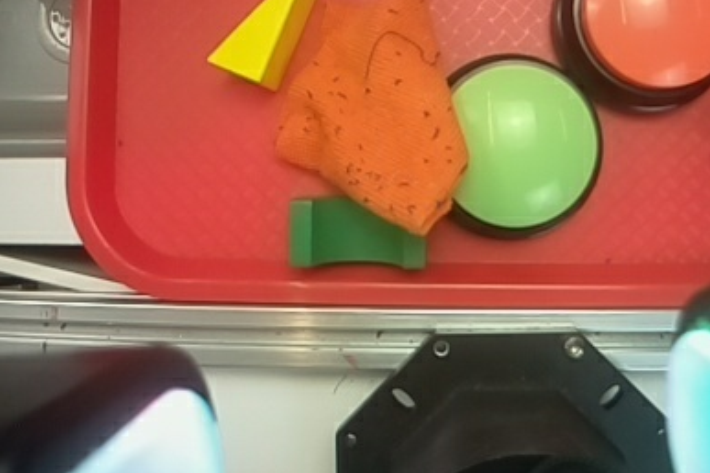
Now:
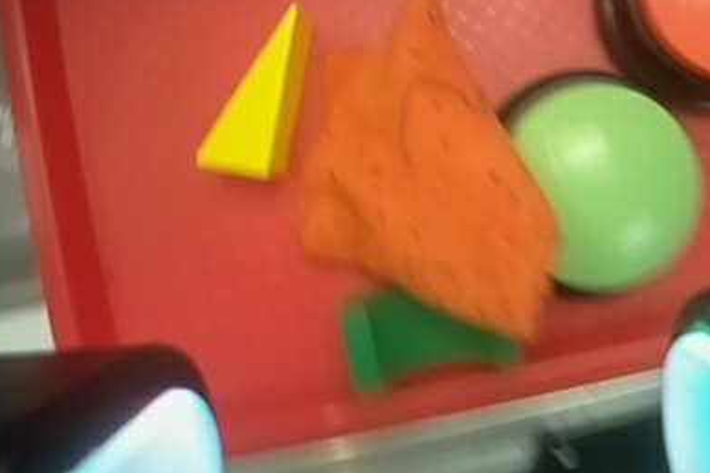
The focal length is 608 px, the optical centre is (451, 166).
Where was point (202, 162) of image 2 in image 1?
[210, 64]
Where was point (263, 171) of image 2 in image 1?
[257, 79]
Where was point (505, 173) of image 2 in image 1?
[438, 115]
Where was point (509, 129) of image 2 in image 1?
[453, 86]
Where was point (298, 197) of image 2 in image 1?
[282, 111]
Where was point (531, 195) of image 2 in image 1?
[453, 135]
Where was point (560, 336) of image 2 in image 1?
[467, 268]
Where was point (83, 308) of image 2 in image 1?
[95, 161]
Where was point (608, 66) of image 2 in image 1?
[551, 59]
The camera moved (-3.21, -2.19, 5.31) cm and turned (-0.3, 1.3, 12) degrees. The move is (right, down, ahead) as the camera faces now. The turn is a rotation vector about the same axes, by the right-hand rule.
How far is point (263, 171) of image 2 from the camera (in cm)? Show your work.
In image 1: (257, 79)
Lens distortion: small
Corrected for the turn = (257, 79) rotated by (0.3, -1.3, -12) degrees = (227, 119)
Shift in y = 119 − 171 = -52 px
Pixels from centre = 119 − 166 = -47 px
Depth = (focal length × move down − pixels from centre × move ahead) / shift = (608 × (-2.19) − (-47) × 5.31) / (-52) = (-1331.52 − (-249.57)) / (-52) = -1081.95 / (-52) = 20.8 cm
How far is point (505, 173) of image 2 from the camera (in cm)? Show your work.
In image 1: (438, 115)
Lens distortion: small
Corrected for the turn = (438, 115) rotated by (0.3, -1.3, -12) degrees = (414, 117)
Shift in x = 414 − 505 = -91 px
Pixels from centre = 414 − 451 = -37 px
Depth = (focal length × move right − pixels from centre × move ahead) / shift = (608 × (-3.21) − (-37) × 5.31) / (-91) = (-1951.68 − (-196.47)) / (-91) = -1755.21 / (-91) = 19.3 cm
